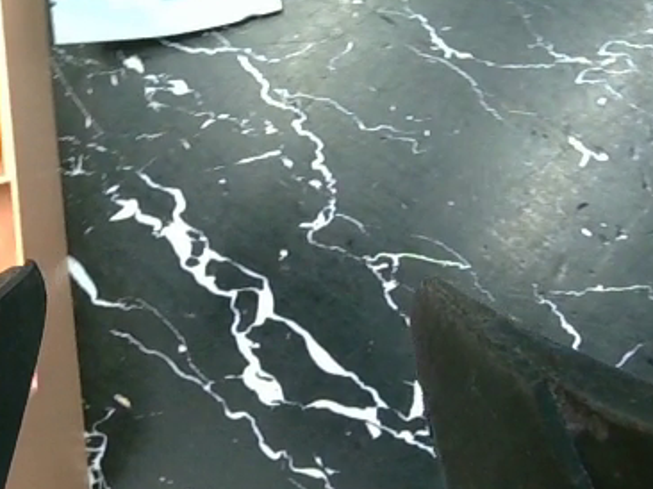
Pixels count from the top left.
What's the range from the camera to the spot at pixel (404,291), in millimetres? I'd say 294 mm.
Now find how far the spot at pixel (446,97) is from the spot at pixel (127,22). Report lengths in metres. I'd say 0.13 m.
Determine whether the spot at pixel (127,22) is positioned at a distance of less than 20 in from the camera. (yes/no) Yes
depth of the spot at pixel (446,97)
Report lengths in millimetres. The spot at pixel (446,97) sits about 282 mm away.
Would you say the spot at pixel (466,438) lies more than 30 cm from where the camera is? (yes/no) No
